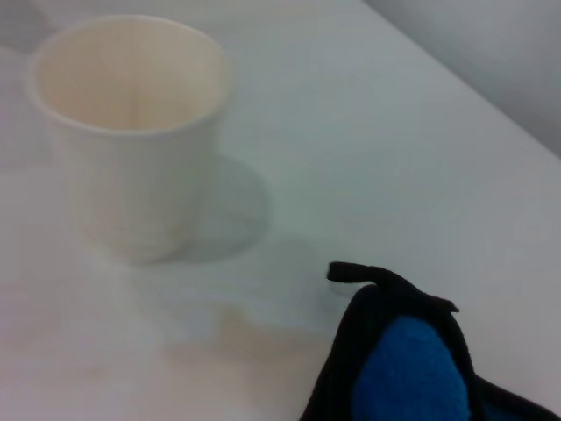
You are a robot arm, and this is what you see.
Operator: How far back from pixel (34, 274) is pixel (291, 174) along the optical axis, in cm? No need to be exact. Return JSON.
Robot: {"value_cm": 6}
